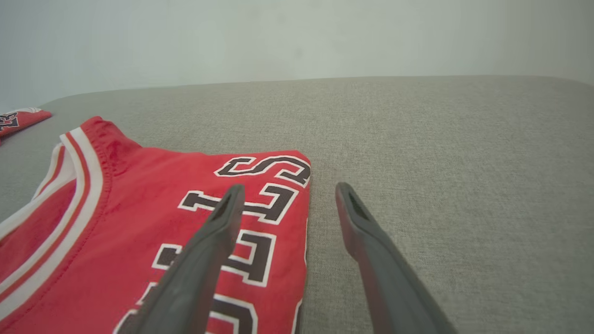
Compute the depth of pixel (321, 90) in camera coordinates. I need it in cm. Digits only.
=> 30.3
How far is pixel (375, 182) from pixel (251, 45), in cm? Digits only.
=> 46.1
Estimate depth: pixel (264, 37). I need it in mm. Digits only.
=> 472
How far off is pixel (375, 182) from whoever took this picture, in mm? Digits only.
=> 174
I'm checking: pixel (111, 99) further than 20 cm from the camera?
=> Yes
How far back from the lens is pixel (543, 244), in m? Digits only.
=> 0.131
